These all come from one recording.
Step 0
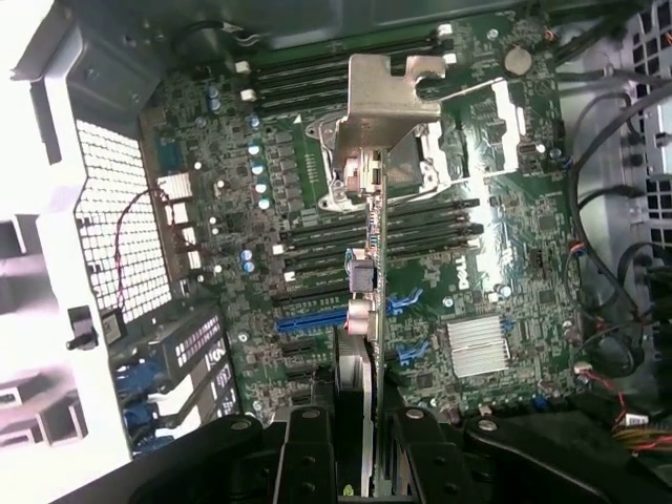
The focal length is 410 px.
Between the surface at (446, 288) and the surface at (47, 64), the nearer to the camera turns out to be the surface at (47, 64).
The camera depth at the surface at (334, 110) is 31.3 centimeters.
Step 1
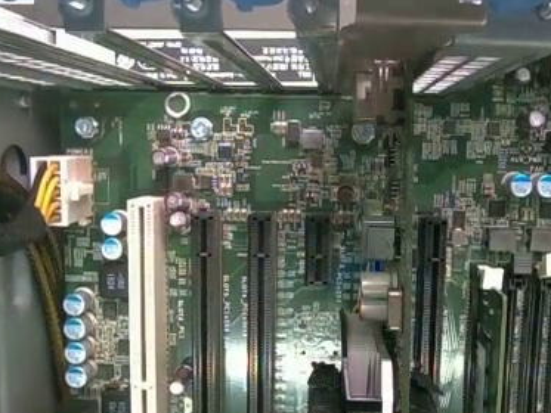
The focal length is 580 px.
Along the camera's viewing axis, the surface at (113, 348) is 22.6 centimeters out.
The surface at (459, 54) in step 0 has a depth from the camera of 30.9 centimeters.
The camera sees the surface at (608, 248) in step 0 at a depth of 33.7 centimeters.
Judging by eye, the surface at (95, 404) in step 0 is 18.0 centimeters from the camera.
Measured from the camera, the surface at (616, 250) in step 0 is 33.7 centimeters away.
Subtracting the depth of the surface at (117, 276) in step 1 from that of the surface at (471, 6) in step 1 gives -12.9 centimeters.
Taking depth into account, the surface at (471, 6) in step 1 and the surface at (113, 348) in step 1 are 18.5 centimeters apart.
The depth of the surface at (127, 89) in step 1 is 21.5 centimeters.
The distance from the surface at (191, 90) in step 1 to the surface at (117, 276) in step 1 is 7.3 centimeters.
